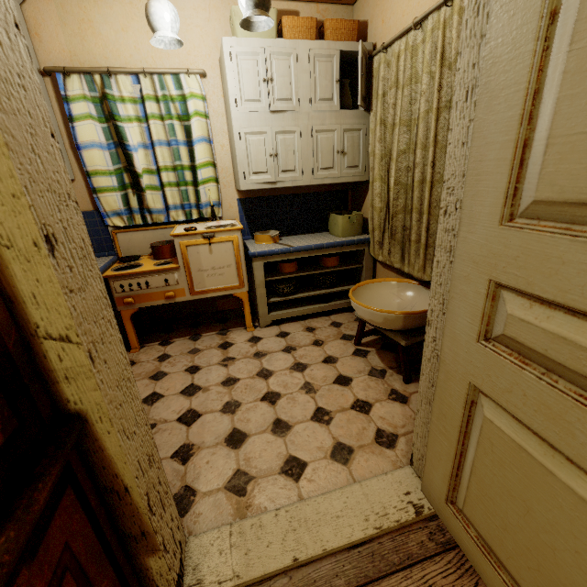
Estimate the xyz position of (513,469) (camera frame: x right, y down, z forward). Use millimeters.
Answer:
(656, 524, 876)

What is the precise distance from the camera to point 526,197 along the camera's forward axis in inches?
28.7

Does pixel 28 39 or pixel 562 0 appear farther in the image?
pixel 28 39

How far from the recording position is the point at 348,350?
2564 mm

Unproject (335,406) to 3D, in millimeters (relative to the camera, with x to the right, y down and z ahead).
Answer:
(279, 758, 1963)

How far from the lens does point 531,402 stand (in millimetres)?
788

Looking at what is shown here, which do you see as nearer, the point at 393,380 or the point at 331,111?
the point at 393,380

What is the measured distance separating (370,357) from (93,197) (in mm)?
2951

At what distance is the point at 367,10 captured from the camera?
2619 millimetres

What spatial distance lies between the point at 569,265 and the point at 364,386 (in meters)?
1.65

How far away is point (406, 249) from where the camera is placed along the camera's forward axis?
8.00 feet

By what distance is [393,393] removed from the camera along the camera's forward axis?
6.69 ft

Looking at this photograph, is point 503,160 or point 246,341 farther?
point 246,341

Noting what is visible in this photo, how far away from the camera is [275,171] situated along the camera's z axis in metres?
2.68

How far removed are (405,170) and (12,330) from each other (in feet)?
8.12

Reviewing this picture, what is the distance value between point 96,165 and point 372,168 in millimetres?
2510

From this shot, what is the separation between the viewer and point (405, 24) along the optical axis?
219cm

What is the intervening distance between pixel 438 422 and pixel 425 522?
0.50 m

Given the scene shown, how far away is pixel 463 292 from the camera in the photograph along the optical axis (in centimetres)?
95

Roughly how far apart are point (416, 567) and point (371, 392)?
998 mm

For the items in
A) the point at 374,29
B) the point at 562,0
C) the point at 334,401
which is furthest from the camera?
the point at 374,29

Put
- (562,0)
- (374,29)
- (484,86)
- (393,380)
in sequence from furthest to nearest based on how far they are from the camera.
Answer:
(374,29)
(393,380)
(484,86)
(562,0)

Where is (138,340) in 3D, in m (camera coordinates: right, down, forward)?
(-1.48, 0.45, 2.80)
